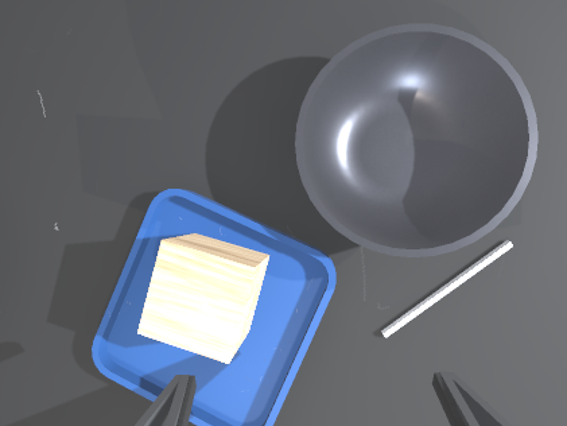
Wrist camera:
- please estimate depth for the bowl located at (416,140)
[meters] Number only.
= 0.169
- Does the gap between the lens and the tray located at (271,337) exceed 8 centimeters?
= Yep
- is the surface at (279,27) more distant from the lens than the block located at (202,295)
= Yep
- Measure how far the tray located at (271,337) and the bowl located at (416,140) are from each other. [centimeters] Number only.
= 11.1
